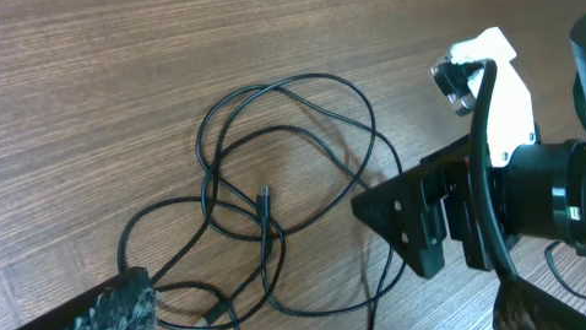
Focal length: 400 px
**Which object has the greater depth, the spot at (164,60) or the spot at (345,146)?**
spot at (345,146)

**I need to know if the spot at (312,150) is closer than 50 cm to the camera. Reply YES or NO.**
YES

**Let me know the depth of the spot at (124,328). I need it in centimetres. Digits only.**
8.7

